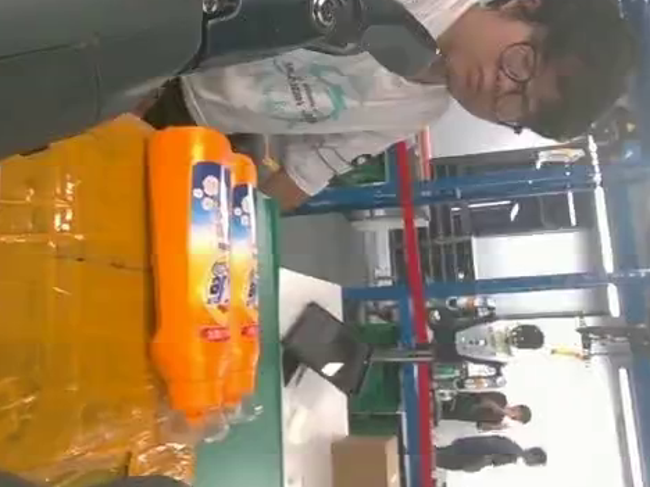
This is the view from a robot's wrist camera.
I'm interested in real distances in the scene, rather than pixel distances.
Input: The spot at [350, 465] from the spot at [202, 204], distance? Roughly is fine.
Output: 888 mm
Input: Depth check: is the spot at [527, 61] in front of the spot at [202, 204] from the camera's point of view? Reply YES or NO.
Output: NO
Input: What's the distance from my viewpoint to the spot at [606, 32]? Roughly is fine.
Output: 716 mm
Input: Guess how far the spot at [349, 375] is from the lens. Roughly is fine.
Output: 1028 mm
